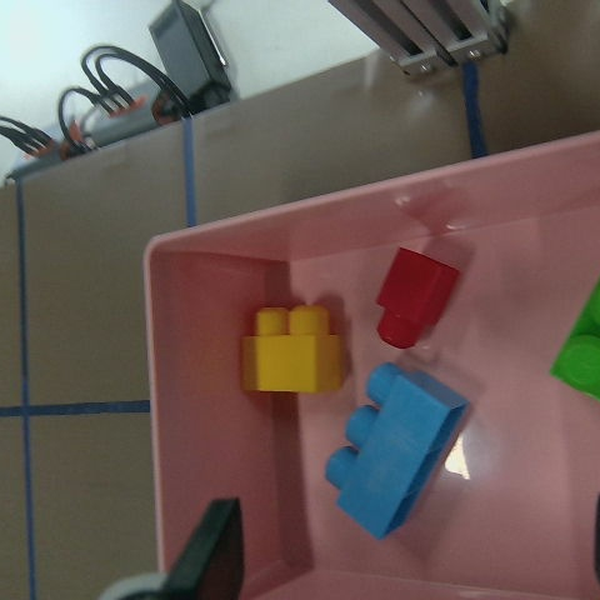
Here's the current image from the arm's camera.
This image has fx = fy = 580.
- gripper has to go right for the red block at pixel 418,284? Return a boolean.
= True
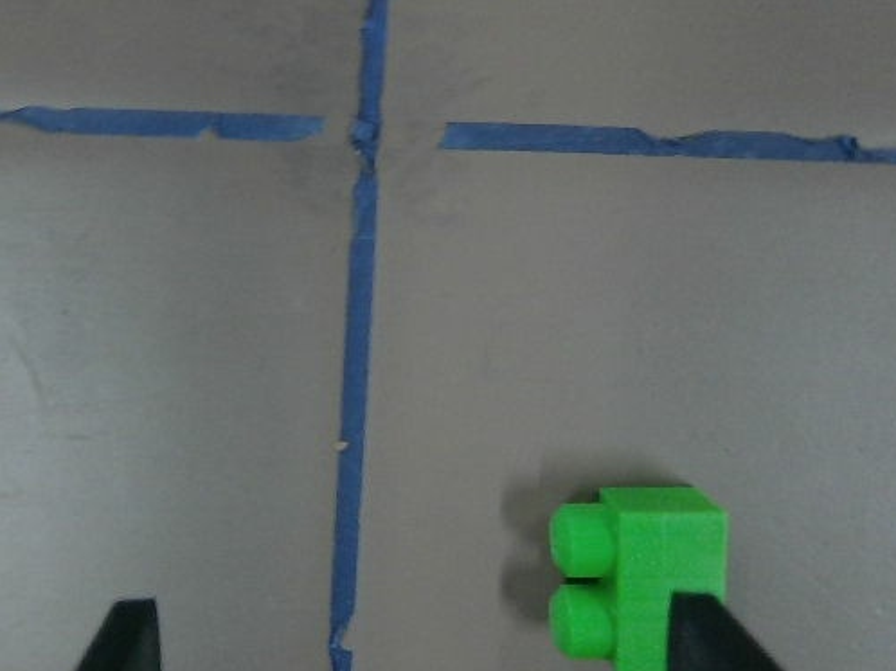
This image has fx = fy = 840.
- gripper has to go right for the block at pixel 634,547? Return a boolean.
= True
